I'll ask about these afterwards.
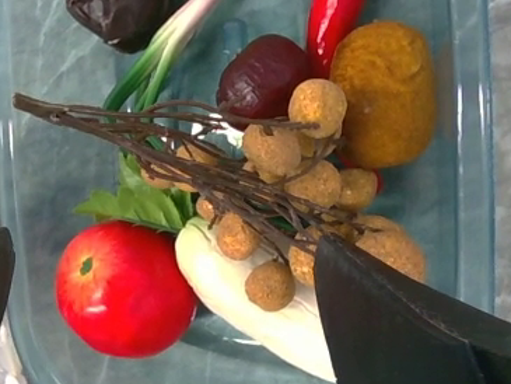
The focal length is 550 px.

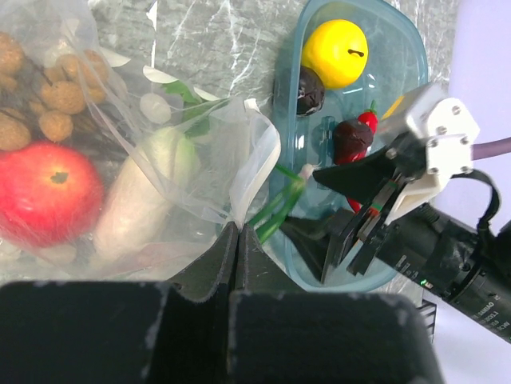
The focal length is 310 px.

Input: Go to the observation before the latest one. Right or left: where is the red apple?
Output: left
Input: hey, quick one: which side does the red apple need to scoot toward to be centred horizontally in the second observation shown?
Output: right
